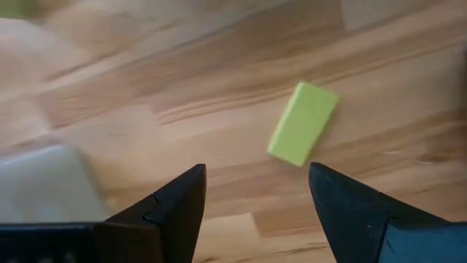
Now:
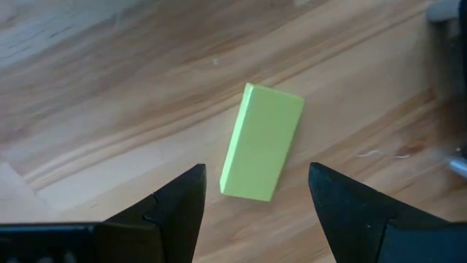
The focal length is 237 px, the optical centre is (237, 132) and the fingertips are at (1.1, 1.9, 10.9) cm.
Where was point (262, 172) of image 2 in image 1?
[299, 145]
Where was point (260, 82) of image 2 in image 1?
[310, 81]
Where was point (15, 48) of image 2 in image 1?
[166, 41]
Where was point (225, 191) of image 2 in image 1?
[272, 152]
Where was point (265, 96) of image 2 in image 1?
[310, 92]
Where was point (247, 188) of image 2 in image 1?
[286, 154]
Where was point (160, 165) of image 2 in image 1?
[231, 126]
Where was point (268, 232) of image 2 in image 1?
[296, 194]
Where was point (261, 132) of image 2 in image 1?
[303, 116]
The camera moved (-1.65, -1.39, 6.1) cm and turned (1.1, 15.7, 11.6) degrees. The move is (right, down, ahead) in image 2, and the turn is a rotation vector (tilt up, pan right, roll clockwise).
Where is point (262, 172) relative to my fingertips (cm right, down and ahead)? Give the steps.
Same point in image 1: (299, 145)
Lens distortion: small
Without the rotation = (299, 145) rotated by (-1.1, -15.7, -11.6) degrees = (235, 143)
Shift in y = 143 − 172 = -29 px
Pixels from centre = 143 − 132 = 11 px
Depth = (focal length × move down − pixels from centre × move ahead) ÷ shift = (237 × (-1.39) − 11 × 6.1) ÷ (-29) = (-329.43 − 67.1) ÷ (-29) = -396.53 ÷ (-29) = 13.7 cm
Right of the camera = (x − centre x) × depth ÷ focal length = (262 − 237) × 13.7 ÷ 237 = 1.4 cm
Down from the camera = (y − centre y) × depth ÷ focal length = (172 − 132) × 13.7 ÷ 237 = 2.3 cm
Offset = (right, down, depth) − fingertips = (1.4, 2.3, 13.7) − (1.1, 1.9, 10.9) = (0.3, 0.4, 2.8) cm
Between the fingers? no
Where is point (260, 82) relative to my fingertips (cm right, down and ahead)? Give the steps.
Same point in image 1: (310, 81)
Lens distortion: small
Without the rotation = (310, 81) rotated by (-1.1, -15.7, -11.6) degrees = (233, 81)
Shift in x = 233 − 260 = -27 px
Pixels from centre = 233 − 237 = -4 px
Depth = (focal length × move right − pixels from centre × move ahead) ÷ shift = (237 × (-1.65) − (-4) × 6.1) ÷ (-27) = (-391.05 − (-24.4)) ÷ (-27) = -366.65 ÷ (-27) = 13.6 cm
Right of the camera = (x − centre x) × depth ÷ focal length = (260 − 237) × 13.6 ÷ 237 = 1.3 cm
Down from the camera = (y − centre y) × depth ÷ focal length = (82 − 132) × 13.6 ÷ 237 = -2.9 cm
Offset = (right, down, depth) − fingertips = (1.3, -2.9, 13.6) − (1.1, 1.9, 10.9) = (0.2, -4.8, 2.7) cm
Between the fingers? no
